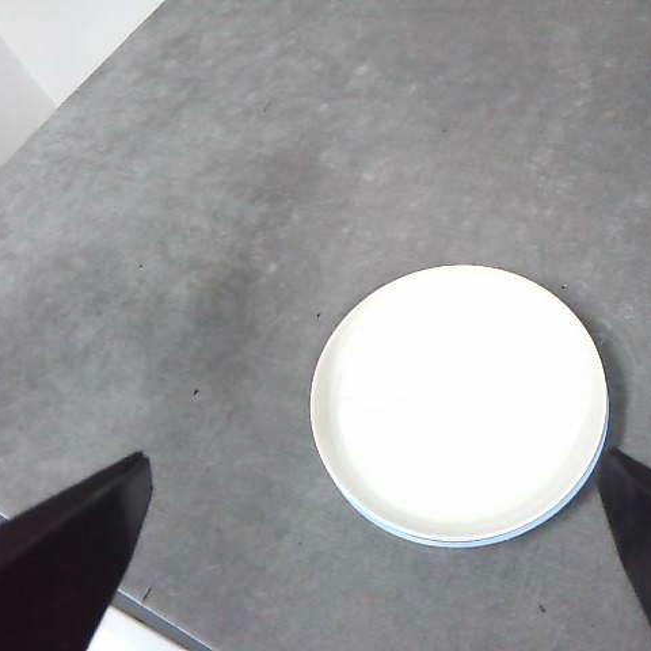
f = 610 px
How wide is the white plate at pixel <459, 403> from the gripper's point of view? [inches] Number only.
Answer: 8.1
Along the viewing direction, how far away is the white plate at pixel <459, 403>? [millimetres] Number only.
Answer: 442
